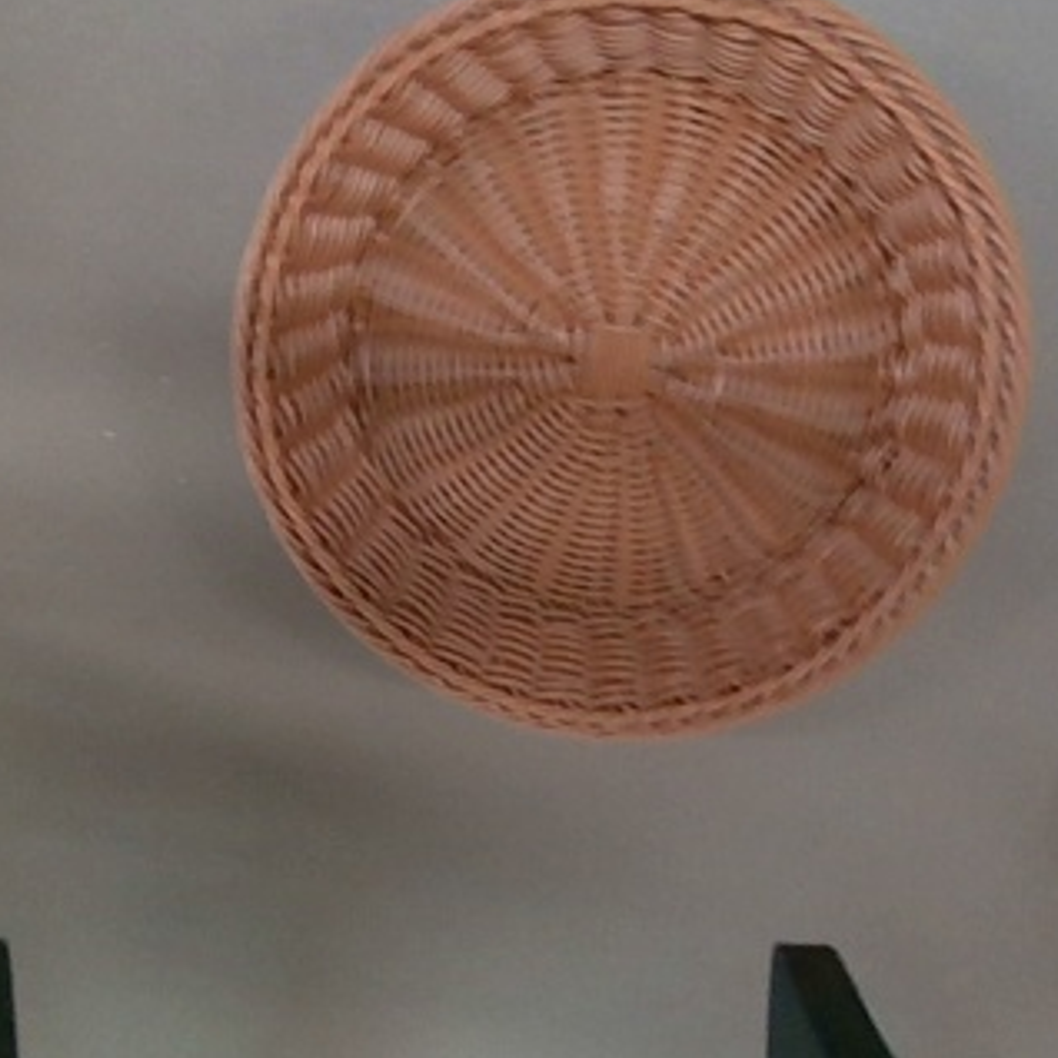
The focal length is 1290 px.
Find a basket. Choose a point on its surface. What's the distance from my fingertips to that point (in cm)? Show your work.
Where the fingertips would meet: pixel (402, 963), depth: about 16.3 cm
Basket: pixel (633, 301), depth: about 50.9 cm
Ahead = object depth - fingertip depth = 50.9 - 16.3 = 34.6 cm
Right of the fingertips: about 6.6 cm
Down from the fingertips: about -15.0 cm
Distance = sqrt(ahead^2 + right^2 + down^2) = sqrt(34.6^2 + 6.6^2 + (-15.0)^2) = 38.3 cm
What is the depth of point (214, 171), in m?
0.518
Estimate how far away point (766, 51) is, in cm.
44.9
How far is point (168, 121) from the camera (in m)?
0.514
